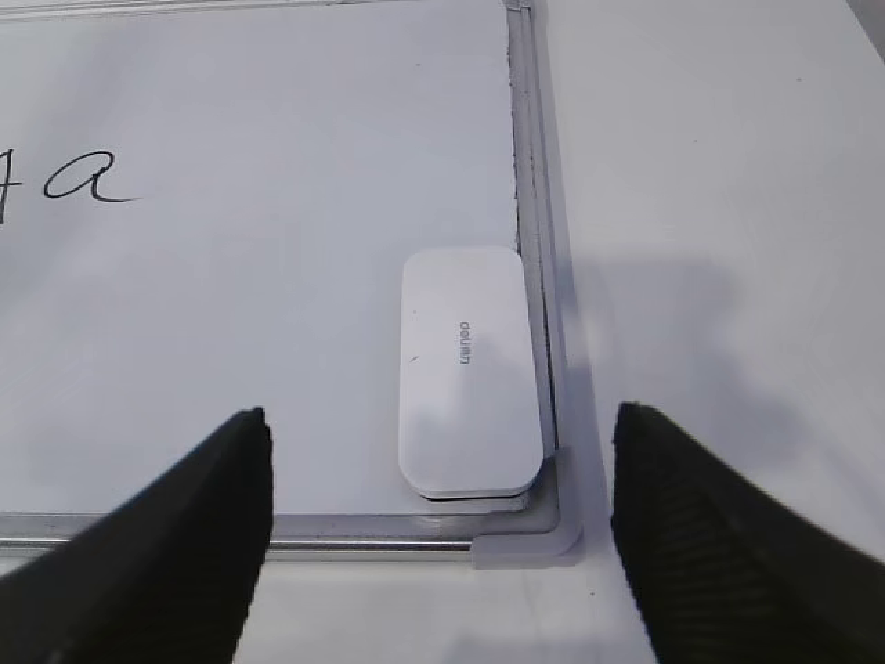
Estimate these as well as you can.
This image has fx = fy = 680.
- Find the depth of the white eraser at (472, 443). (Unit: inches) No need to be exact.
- Somewhere near 12in.
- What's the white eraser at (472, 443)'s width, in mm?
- About 62mm, judging by the image.
